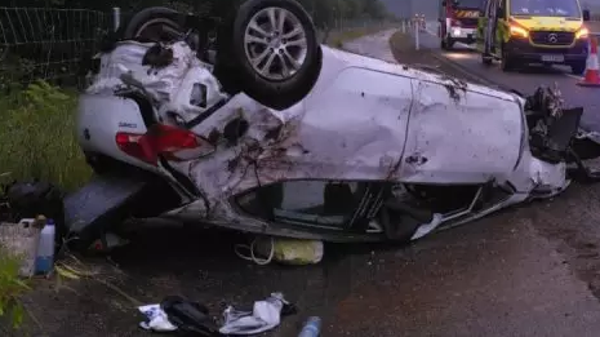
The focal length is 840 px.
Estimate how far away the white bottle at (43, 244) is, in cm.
438.7
